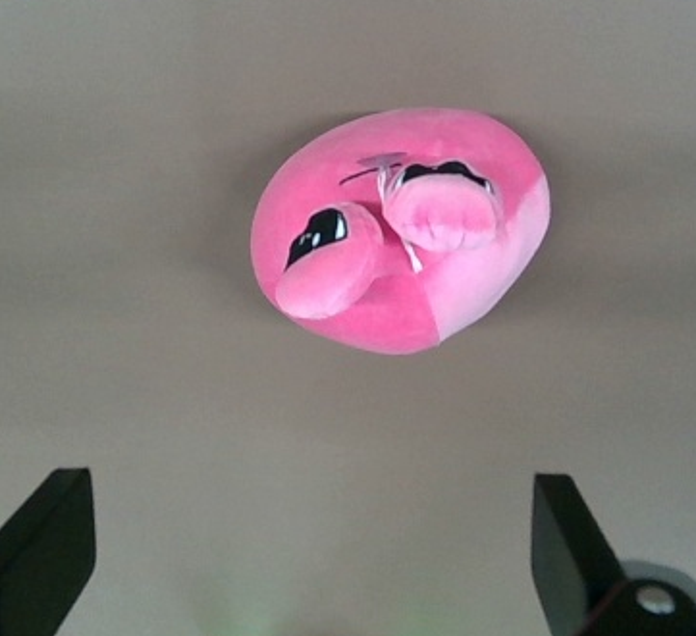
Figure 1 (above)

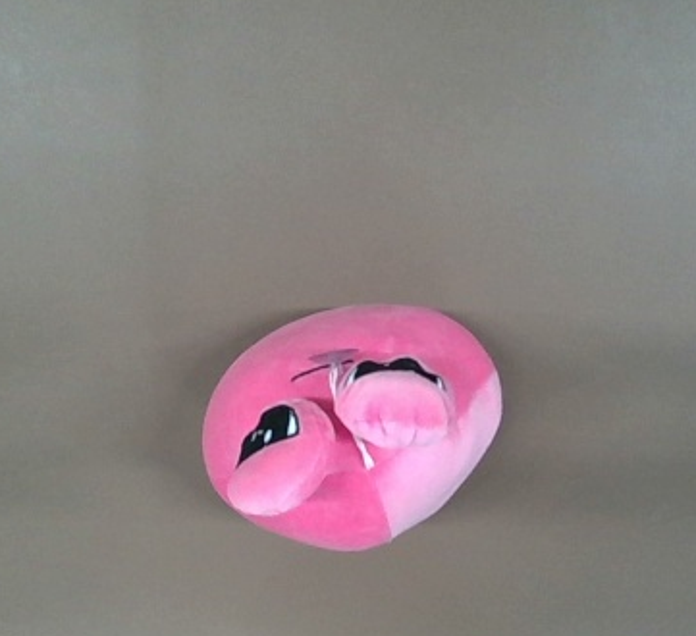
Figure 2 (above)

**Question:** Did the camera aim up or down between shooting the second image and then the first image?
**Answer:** down

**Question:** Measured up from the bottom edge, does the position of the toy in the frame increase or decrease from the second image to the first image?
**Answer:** increase

